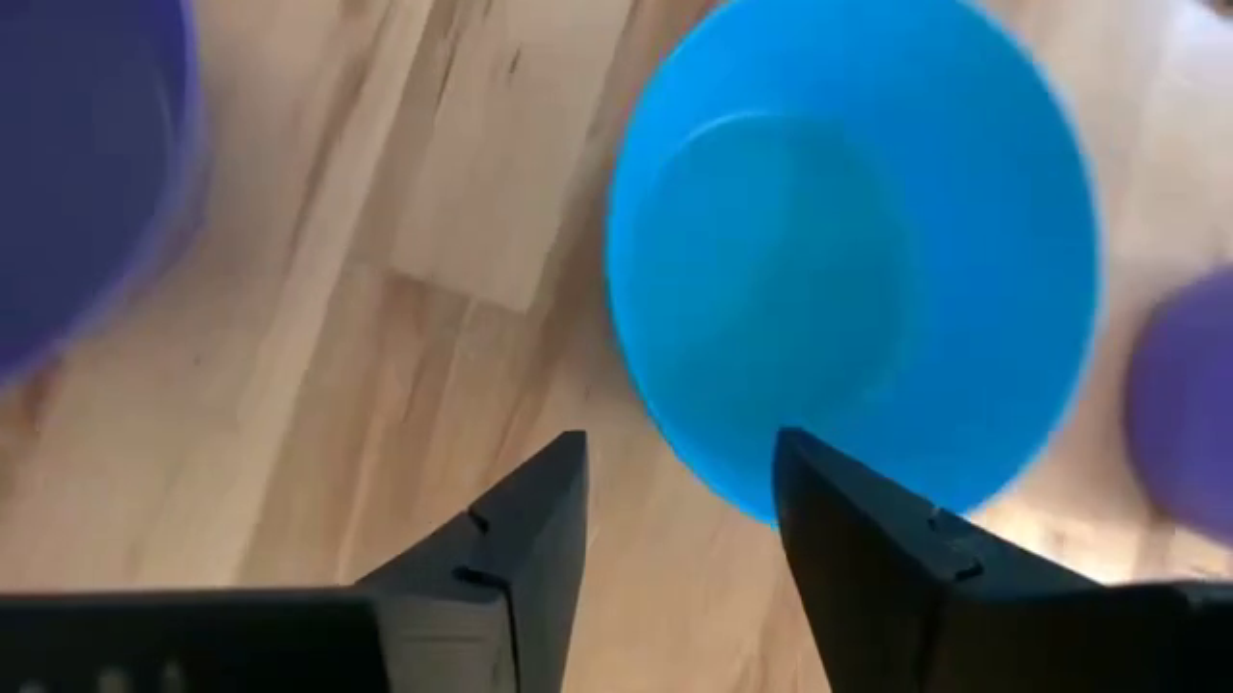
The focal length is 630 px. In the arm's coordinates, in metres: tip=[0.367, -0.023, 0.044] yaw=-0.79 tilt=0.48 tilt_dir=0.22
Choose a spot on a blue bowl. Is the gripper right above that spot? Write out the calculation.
Blue bowl: at (858, 253)
Spot straight below the gripper: (678, 453)
Gap right in the picture ≈ 0.068 m
Gap up in the picture ≈ 0.048 m
Picture right, in the arm's axes = (cos(yaw), sin(yaw)) = (cos(-0.79), sin(-0.79)) = (0.704, -0.710)
Picture up, in the arm's axes = (-sin(yaw), cos(yaw)) = (0.710, 0.704)
Move = gap right · picture right + gap up · picture up = 0.068 · (0.704, -0.710) + 0.048 · (0.710, 0.704) = (0.082, -0.014) m
New position = tip + move = (0.367, -0.023) + (0.082, -0.014) = (0.449, -0.037) m
Length of the move = √(0.082² + (-0.014)²) = 0.083 m
Lined up (within 0.02 m)? 0.083 ≥ 0.02, so no
